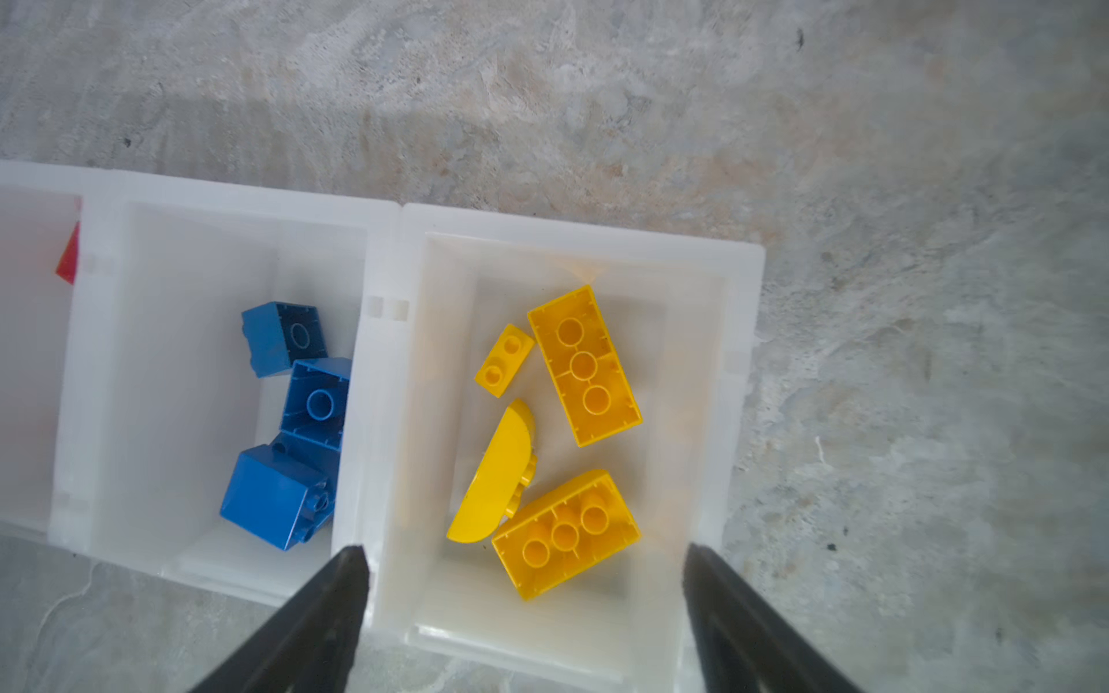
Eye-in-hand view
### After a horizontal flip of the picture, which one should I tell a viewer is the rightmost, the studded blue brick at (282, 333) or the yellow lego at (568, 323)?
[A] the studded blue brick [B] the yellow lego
A

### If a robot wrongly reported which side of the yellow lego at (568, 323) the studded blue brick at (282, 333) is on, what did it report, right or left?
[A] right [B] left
A

